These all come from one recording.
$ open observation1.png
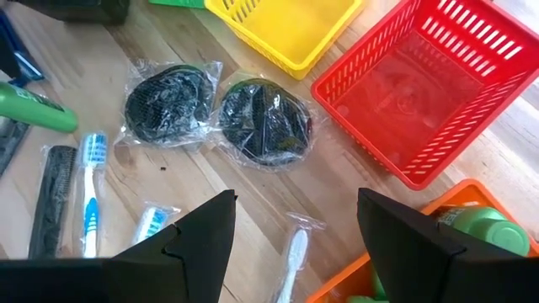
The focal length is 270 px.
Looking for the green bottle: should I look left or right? Left
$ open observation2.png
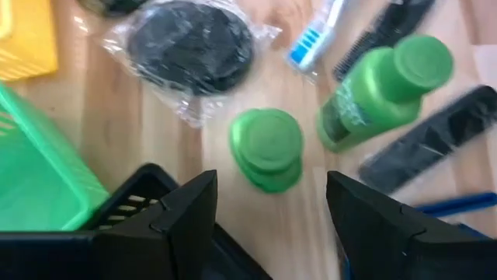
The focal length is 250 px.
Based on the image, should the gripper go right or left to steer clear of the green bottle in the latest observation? Left
